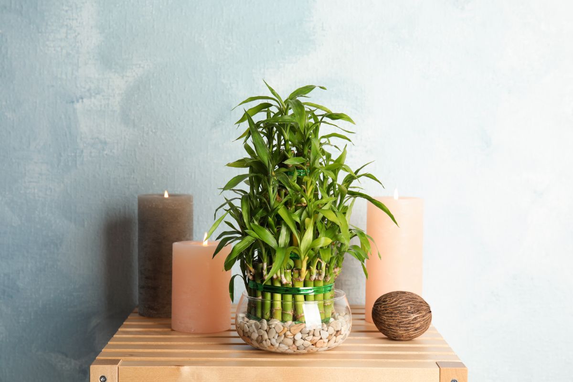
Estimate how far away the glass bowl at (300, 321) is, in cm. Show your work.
Opposite edges: (234, 324), (351, 321)
Real span ≈ 16.1 cm
Span in pixels = √((351 - 234)² + (324 - 321)²) = 117 px
Focal length ≈ 550 px
Depth = focal length × real span / span in pixels = 550 × 16.1 / 117 = 75.7 cm
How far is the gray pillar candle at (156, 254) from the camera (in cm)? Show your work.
Opposite edges: (165, 191), (165, 317)
Real span ≈ 21.6 cm
Span in pixels = 317 - 191 = 126 px
Depth = focal length × real span / span in pixels = 550 × 21.6 / 126 = 94.3 cm
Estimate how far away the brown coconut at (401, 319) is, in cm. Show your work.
Opposite edges: (371, 315), (432, 315)
Real span ≈ 9.0 cm
Span in pixels = 432 - 371 = 61 px
Depth = focal length × real span / span in pixels = 550 × 9.0 / 61 = 81.1 cm
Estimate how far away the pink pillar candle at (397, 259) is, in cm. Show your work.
Opposite edges: (371, 203), (369, 322)
Real span ≈ 19.8 cm
Span in pixels = √((371 - 369)² + (322 - 203)²) = 119 px
Depth = focal length × real span / span in pixels = 550 × 19.8 / 119 = 91.5 cm
